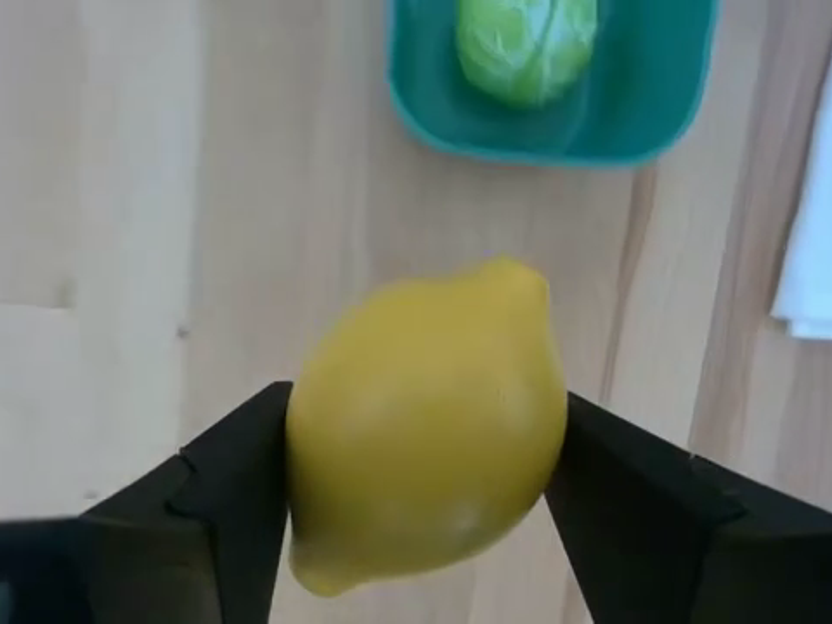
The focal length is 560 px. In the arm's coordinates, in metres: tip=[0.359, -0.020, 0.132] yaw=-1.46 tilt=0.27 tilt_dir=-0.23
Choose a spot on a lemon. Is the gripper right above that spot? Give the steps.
Lemon: at (429, 399)
Where the gripper would land: (425, 415)
Offset right in the picture ≈ -0.006 m
Offset up in the picture ≈ 0.012 m
Picture right, in the arm's axes = (cos(yaw), sin(yaw)) = (cos(-1.46), sin(-1.46)) = (0.111, -0.994)
Picture up, in the arm's axes = (-sin(yaw), cos(yaw)) = (0.994, 0.111)
Move = offset right × picture right + offset up × picture up = -0.006 × (0.111, -0.994) + 0.012 × (0.994, 0.111) = (0.011, 0.007) m
New position = tip + move = (0.359, -0.020) + (0.011, 0.007) = (0.370, -0.013) m
Length of the move = √(0.011² + 0.007²) = 0.013 m
Lined up (within 0.02 m)? 0.013 < 0.02, so yes
